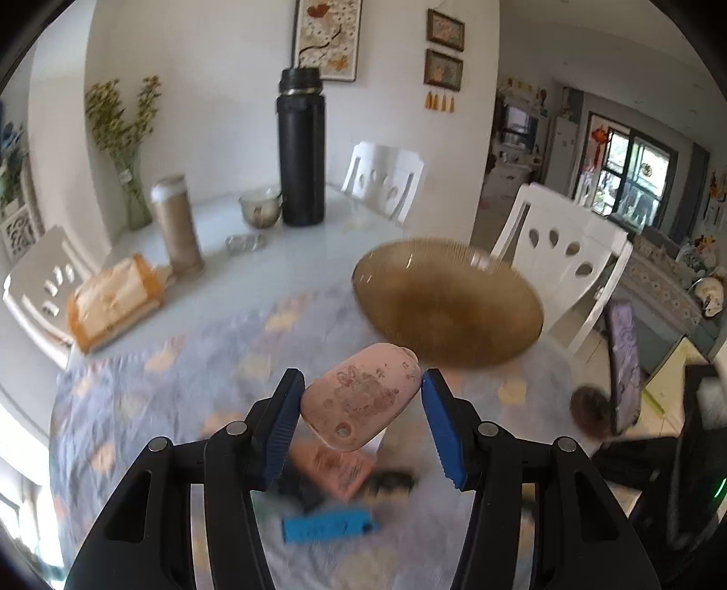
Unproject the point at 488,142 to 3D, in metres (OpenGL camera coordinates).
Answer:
(0.790, 0.988, -1.378)

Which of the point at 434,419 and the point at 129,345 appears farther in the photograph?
the point at 129,345

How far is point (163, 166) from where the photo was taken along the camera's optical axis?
691mm

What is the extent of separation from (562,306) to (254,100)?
1.157 m

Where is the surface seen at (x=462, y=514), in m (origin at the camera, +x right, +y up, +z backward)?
(0.096, -0.199, -0.194)

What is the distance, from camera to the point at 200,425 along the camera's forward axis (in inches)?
9.87

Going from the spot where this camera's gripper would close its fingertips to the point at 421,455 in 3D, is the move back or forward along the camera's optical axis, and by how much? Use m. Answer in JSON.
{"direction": "forward", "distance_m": 0.117}

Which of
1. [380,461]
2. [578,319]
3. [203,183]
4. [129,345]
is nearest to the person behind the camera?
[380,461]

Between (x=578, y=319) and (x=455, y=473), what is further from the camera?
(x=578, y=319)

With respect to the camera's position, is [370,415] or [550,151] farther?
[550,151]

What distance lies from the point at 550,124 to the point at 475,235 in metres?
3.393

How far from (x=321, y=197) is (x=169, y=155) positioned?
2.007 ft

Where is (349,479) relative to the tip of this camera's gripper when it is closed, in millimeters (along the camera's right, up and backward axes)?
(-9, -121, -80)

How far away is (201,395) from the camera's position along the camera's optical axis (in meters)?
0.281

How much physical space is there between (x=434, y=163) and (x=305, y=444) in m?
1.435

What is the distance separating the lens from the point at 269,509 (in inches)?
7.61

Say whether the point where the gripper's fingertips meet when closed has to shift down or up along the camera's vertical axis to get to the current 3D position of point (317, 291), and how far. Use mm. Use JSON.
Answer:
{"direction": "up", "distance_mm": 54}

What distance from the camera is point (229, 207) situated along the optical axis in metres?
0.780

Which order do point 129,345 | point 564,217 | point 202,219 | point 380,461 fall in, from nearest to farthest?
point 380,461 < point 129,345 < point 564,217 < point 202,219

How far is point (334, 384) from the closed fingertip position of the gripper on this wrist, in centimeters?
2.2

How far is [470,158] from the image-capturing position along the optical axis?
54.81 inches

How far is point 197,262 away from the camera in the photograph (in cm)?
47.0

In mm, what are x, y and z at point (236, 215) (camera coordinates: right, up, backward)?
(-356, 253, -723)

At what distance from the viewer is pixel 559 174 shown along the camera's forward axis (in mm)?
3758

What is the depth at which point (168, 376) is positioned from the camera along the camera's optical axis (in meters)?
0.294

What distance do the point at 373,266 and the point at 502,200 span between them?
14.450 feet

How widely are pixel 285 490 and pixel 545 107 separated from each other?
18.239 feet
